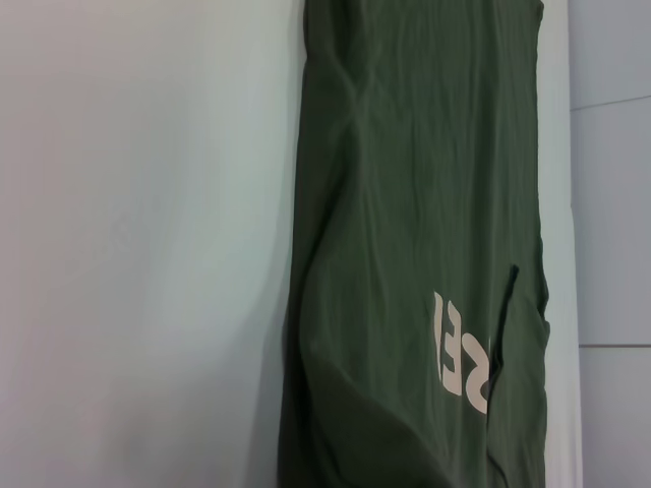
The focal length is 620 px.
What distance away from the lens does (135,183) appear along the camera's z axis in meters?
0.160

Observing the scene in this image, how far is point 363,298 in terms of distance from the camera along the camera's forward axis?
0.774 feet

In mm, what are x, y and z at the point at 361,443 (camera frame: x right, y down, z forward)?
(14, 65, 208)

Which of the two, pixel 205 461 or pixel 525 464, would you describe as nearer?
pixel 205 461

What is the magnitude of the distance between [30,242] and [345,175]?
0.422 feet

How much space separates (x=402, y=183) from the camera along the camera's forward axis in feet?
1.022

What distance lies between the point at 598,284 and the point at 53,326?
90.5 centimetres

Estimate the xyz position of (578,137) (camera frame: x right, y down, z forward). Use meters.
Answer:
(0.410, -0.174, 0.988)

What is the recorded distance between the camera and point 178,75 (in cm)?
17.8

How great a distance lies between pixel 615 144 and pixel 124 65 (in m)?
0.949

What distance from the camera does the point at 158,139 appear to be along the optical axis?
6.65 inches

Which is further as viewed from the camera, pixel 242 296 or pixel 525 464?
pixel 525 464

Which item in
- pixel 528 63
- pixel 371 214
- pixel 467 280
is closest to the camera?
pixel 371 214

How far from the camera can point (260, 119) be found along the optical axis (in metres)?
0.214

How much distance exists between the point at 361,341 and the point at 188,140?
101 millimetres

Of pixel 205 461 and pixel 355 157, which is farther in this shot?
pixel 355 157

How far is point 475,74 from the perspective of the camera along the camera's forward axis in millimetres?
465

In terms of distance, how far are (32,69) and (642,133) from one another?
0.984 meters

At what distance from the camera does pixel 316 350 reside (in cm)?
20.4

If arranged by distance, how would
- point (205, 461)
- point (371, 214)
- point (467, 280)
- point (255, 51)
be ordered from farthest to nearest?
point (467, 280)
point (371, 214)
point (255, 51)
point (205, 461)

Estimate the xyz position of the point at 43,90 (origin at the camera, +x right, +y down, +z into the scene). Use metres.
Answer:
(-0.061, -0.035, 0.139)

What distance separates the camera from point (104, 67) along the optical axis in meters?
0.155

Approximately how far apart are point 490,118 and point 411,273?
0.215 meters
